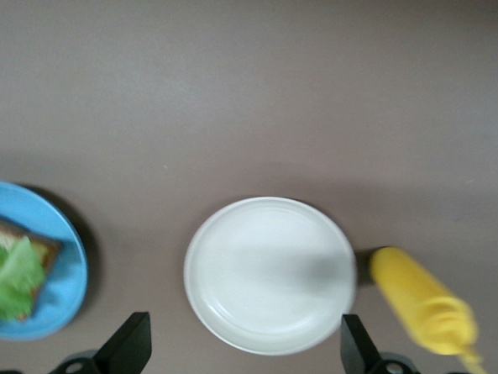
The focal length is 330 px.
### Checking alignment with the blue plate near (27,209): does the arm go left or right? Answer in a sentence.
To center on the blue plate near (27,209), the arm must translate left.

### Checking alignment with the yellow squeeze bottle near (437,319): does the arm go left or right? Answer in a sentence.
To center on the yellow squeeze bottle near (437,319), the arm must translate right.

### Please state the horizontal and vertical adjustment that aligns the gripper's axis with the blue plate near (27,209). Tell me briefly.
The gripper should go 27.8cm left and 2.6cm up.

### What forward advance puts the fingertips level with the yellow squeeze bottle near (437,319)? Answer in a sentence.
Projected onto the approach axis, the distance from the fingertips to the yellow squeeze bottle near (437,319) comes to 8.8cm.

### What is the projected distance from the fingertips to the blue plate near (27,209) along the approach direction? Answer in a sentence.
The approach-axis offset between the TCP and the blue plate near (27,209) is 22.8cm.

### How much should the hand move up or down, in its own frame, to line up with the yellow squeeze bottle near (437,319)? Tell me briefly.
Shift 4.4cm down.

